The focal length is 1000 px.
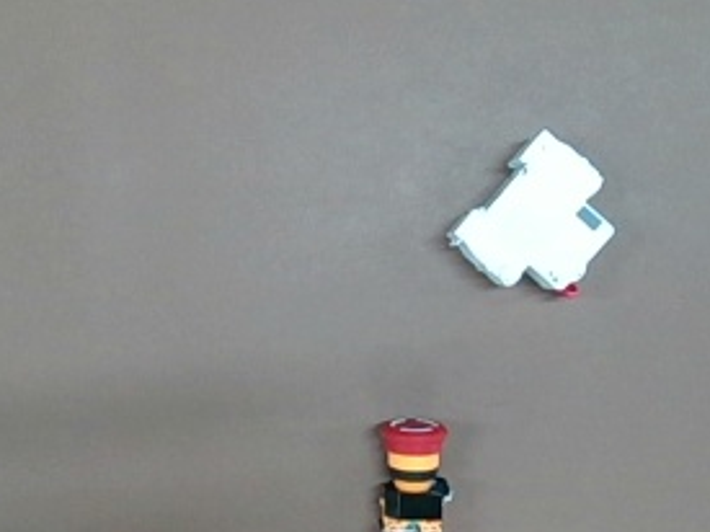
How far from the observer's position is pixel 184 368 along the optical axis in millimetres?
580

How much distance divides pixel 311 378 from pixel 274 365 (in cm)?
2.3

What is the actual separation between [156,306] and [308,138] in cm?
13.0

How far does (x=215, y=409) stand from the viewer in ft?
1.91

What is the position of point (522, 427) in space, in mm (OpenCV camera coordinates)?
(98, 96, 590)

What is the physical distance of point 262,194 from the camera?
583mm

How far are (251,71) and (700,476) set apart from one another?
0.35 meters

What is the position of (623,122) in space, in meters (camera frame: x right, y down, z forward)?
(0.151, -0.079, 0.593)

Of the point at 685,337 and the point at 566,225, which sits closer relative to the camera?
the point at 566,225

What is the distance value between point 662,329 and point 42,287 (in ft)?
1.19

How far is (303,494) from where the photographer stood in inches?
22.98

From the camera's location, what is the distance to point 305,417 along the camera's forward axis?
584 mm

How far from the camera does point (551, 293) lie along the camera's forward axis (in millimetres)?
591

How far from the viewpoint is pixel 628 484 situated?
593 mm

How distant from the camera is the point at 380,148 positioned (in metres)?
0.59

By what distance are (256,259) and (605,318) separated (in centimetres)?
20.5

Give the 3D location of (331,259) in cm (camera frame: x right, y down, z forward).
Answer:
(-1.4, -0.3, 58.5)

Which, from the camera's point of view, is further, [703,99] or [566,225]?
[703,99]

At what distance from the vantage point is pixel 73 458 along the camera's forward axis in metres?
0.58

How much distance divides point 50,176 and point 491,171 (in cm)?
25.3
